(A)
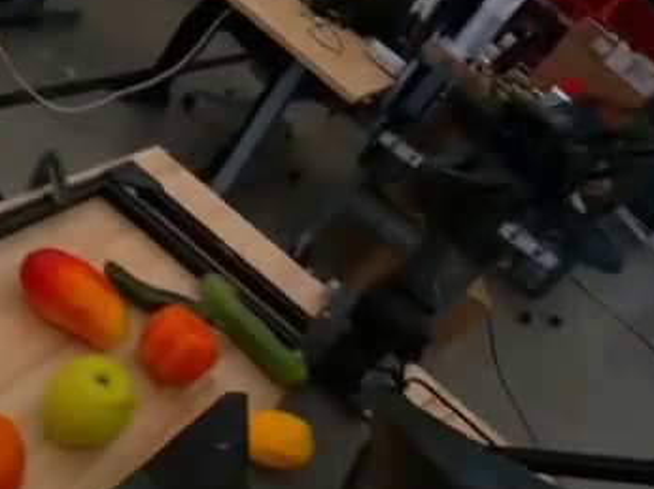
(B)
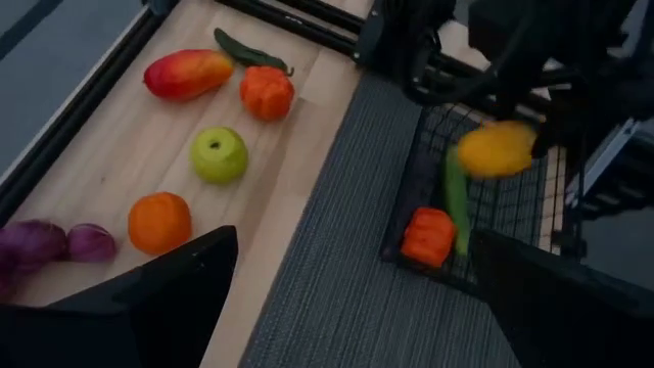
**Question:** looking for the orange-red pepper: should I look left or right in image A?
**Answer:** left

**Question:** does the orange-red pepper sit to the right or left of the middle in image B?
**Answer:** right

